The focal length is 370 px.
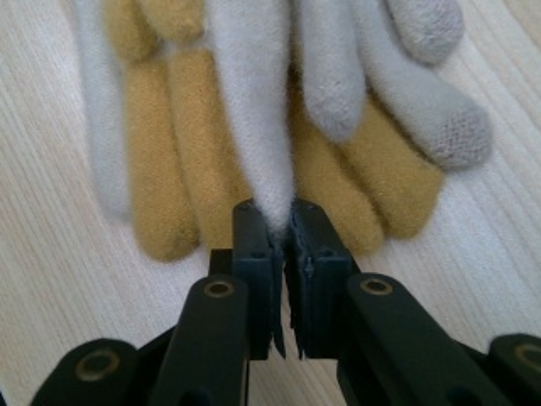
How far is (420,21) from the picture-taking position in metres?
0.118

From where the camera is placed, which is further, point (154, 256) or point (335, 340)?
point (154, 256)

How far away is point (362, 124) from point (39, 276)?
121 mm

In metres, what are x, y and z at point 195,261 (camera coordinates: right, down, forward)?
(-0.025, 0.019, 0.118)

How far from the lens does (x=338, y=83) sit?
111mm

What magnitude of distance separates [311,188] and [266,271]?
1.60 inches

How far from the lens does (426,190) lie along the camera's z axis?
0.386 feet

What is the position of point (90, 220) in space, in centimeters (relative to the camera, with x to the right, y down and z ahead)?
(-6.3, 0.6, 12.3)

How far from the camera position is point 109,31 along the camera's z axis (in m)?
0.121

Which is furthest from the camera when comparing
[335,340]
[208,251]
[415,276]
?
[415,276]

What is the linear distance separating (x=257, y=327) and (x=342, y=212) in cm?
5.4

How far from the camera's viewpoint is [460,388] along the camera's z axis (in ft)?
0.158

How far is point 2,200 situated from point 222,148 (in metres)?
0.089

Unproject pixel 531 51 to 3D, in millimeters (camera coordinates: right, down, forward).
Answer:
(85, -49, 126)

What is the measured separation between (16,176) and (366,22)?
0.432ft

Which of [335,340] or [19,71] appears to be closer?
[335,340]

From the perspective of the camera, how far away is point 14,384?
0.120 meters

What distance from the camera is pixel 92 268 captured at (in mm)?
122

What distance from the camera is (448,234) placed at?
12.3 cm

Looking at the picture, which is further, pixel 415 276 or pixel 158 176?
pixel 415 276

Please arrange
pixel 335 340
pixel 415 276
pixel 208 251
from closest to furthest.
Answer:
1. pixel 335 340
2. pixel 208 251
3. pixel 415 276

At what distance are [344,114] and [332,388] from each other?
87mm

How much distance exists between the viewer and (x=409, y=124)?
11.9cm
